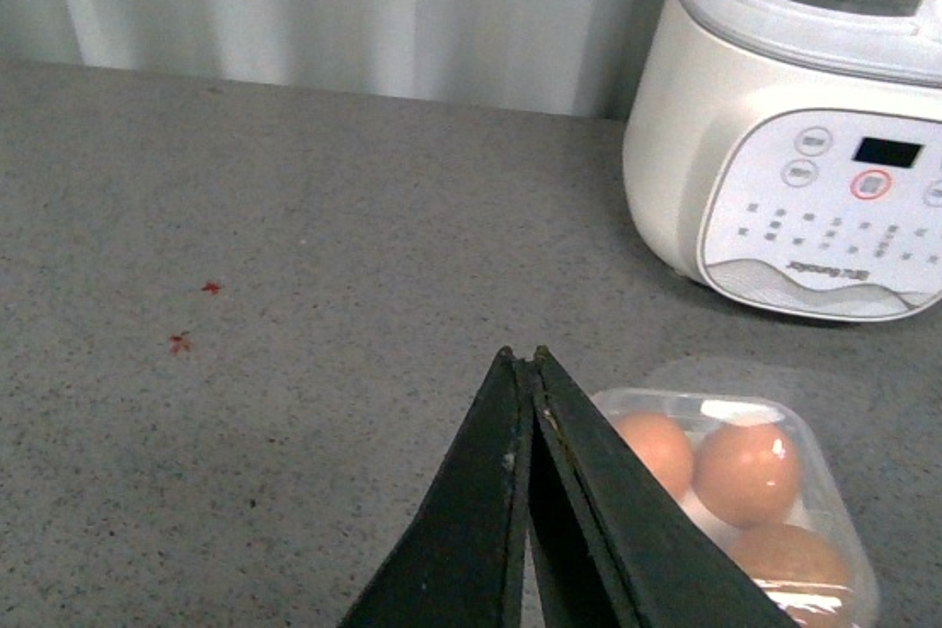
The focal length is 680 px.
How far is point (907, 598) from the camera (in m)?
0.283
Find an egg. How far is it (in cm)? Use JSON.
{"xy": [746, 482], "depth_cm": 26.9}
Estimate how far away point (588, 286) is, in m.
0.439
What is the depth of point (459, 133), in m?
0.612
